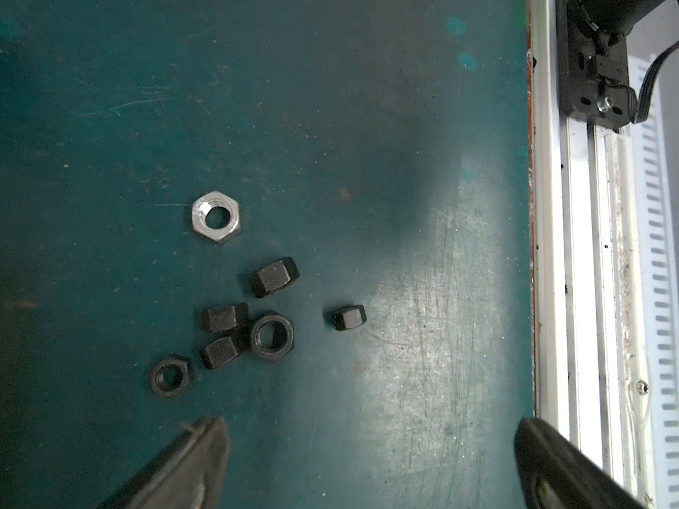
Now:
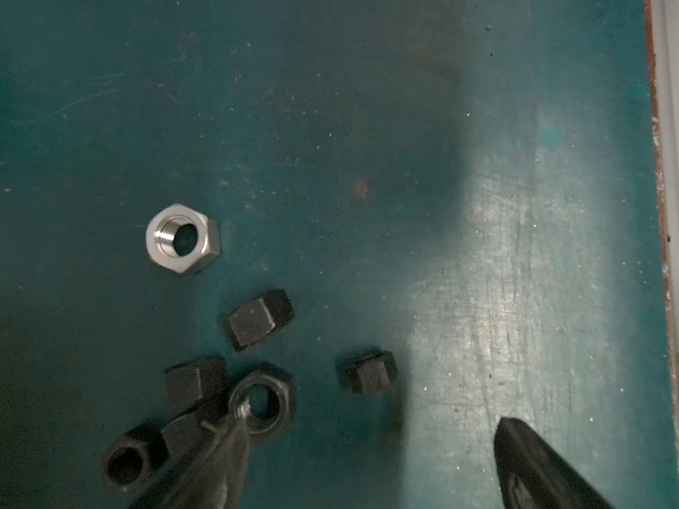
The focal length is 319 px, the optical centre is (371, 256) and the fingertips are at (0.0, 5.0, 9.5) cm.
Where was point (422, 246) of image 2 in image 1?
[384, 237]
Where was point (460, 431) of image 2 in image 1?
[403, 362]
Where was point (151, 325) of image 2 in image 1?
[188, 278]
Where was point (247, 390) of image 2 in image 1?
[263, 326]
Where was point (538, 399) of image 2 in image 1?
[453, 342]
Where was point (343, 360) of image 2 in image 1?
[328, 310]
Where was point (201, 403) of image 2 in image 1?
[233, 331]
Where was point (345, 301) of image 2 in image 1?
[331, 270]
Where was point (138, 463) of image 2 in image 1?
[180, 375]
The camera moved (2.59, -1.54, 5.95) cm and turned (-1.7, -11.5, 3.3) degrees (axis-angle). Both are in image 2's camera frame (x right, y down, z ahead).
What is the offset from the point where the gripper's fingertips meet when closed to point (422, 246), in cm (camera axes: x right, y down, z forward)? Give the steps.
In image 1: (384, 237)
Lens distortion: small
Without the rotation = (384, 237) rotated by (1.7, 11.5, -3.3) degrees = (448, 224)
Shift in x = 448 − 422 = 26 px
Pixels from centre = 448 − 371 = 77 px
Depth = (focal length × move right − pixels from centre × move ahead) / shift = (319 × 2.59 − 77 × 5.95) / 26 = (826.21 − 458.15) / 26 = 368.06 / 26 = 14.2 cm
Right of the camera = (x − centre x) × depth / focal length = (422 − 371) × 14.2 / 319 = 2.3 cm
Down from the camera = (y − centre y) × depth / focal length = (246 − 256) × 14.2 / 319 = -0.4 cm
From the fingertips = (right, down, depth) − fingertips = (2.3, -0.4, 14.2) − (0.0, 5.0, 9.5) = (2.3, -5.4, 4.7) cm
Between the fingers? no
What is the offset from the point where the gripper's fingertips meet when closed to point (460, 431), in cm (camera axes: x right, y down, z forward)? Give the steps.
In image 1: (403, 362)
Lens distortion: small
Without the rotation = (403, 362) rotated by (1.7, 11.5, -3.3) degrees = (475, 352)
Shift in y = 352 − 431 = -79 px
Pixels from centre = 352 − 256 = 96 px
Depth = (focal length × move down − pixels from centre × move ahead) / shift = (319 × (-1.54) − 96 × 5.95) / (-79) = (-491.26 − 571.2) / (-79) = -1062.46 / (-79) = 13.4 cm
Right of the camera ≈ 3.7 cm
Down from the camera ≈ 6.9 cm
From the fingertips = (right, down, depth) − fingertips = (3.7, 6.9, 13.4) − (0.0, 5.0, 9.5) = (3.7, 1.9, 3.9) cm
Between the fingers? no
